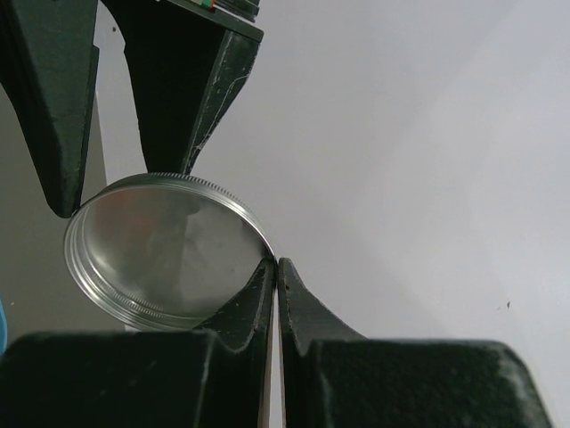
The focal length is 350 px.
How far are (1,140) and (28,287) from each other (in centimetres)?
14.6

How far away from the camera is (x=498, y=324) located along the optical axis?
0.650 m

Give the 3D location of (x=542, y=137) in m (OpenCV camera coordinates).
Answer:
(0.430, -0.132, 0.575)

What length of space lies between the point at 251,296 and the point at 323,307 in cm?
2.1

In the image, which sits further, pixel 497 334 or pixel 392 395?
pixel 497 334

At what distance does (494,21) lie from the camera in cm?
53.3

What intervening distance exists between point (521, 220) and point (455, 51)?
31.1 cm

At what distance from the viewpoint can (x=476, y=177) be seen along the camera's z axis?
1.921 feet

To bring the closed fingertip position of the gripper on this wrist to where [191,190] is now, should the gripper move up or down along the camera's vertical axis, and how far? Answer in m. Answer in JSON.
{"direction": "up", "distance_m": 0.030}

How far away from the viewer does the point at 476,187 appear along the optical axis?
589 mm

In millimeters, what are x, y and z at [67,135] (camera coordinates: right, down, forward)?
(-68, -26, 109)

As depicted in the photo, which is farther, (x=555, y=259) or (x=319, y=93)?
(x=555, y=259)

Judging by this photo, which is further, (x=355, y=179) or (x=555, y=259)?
(x=555, y=259)

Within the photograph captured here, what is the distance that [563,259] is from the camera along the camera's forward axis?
626 millimetres

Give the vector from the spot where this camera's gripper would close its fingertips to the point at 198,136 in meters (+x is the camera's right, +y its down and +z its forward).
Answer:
(-0.034, -0.055, 0.001)

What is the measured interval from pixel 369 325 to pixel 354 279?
0.311 ft

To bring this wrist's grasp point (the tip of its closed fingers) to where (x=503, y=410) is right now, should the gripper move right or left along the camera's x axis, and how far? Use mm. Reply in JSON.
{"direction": "right", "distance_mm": 23}

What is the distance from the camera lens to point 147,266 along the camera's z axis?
161mm

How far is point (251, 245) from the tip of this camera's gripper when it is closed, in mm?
13

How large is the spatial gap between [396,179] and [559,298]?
0.394 m

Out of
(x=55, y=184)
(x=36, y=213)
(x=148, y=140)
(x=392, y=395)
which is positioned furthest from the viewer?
(x=36, y=213)

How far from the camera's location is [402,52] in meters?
0.541

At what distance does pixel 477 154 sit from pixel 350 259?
10.85 inches

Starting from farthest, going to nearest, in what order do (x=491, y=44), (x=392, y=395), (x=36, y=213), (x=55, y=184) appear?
(x=491, y=44)
(x=36, y=213)
(x=55, y=184)
(x=392, y=395)

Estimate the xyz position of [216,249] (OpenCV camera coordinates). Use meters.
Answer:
(-0.031, 0.015, 0.158)

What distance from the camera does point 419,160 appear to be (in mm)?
577

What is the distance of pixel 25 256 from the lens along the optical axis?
13.69 inches
